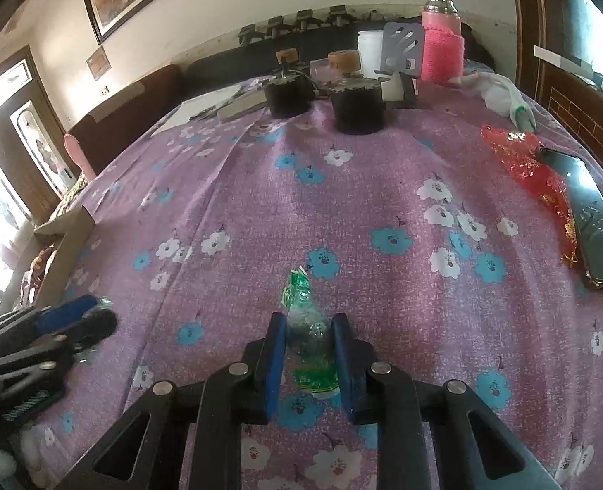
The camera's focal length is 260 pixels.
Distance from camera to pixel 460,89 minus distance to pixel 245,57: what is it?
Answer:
about -890 mm
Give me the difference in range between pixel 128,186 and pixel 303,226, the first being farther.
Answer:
about 136 mm
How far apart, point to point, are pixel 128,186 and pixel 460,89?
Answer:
about 514 mm
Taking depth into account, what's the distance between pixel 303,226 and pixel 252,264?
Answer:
about 44 mm
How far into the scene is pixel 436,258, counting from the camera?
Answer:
about 122 mm
